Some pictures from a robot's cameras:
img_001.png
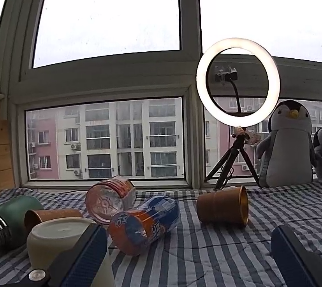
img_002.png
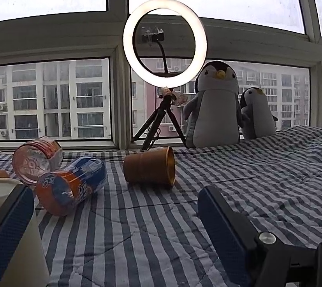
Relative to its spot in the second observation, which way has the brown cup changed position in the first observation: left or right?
right
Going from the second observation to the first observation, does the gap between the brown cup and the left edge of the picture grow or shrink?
grow
